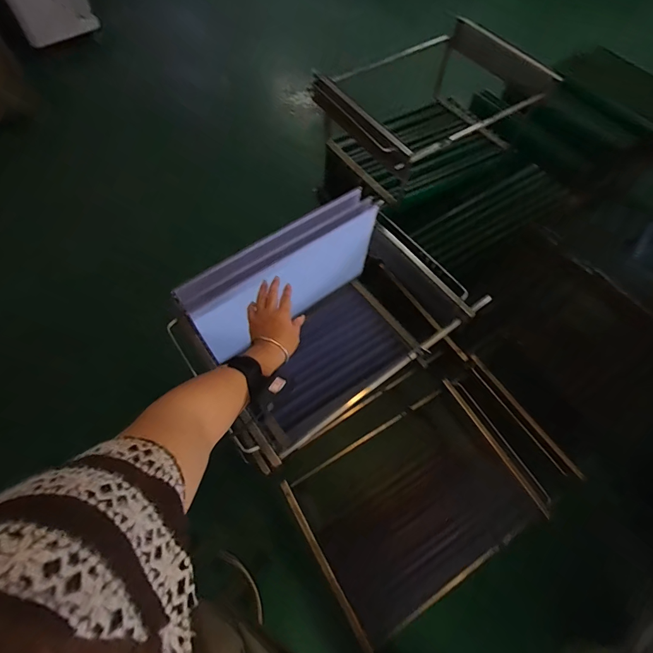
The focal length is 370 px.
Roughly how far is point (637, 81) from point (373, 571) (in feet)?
6.203

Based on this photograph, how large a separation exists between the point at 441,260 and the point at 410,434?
48.1 cm

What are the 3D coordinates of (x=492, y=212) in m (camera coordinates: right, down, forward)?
(0.491, -0.337, 1.109)

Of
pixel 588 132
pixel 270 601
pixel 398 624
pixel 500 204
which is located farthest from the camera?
pixel 588 132

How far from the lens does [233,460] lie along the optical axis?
965 millimetres

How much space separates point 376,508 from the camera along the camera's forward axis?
2.812ft

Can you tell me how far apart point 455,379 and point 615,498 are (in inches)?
27.77

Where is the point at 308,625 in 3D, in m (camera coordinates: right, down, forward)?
(-0.043, 0.721, 0.903)

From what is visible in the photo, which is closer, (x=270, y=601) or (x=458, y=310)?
(x=458, y=310)

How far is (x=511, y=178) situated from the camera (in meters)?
1.166

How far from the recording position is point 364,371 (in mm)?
996

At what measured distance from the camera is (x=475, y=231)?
3.512ft

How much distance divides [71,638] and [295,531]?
93.2cm

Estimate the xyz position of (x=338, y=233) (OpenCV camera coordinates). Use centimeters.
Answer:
(2.6, -20.9, 84.1)

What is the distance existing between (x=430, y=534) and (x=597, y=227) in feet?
4.558

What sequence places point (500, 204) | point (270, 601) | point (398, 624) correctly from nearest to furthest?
point (398, 624)
point (270, 601)
point (500, 204)

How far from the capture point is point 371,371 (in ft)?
3.277

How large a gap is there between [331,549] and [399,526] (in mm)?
161

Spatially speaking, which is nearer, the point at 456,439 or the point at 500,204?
the point at 456,439

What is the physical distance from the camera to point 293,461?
1000mm

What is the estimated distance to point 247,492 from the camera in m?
0.983

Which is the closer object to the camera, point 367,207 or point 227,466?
point 367,207

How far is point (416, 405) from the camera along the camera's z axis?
104.7 centimetres
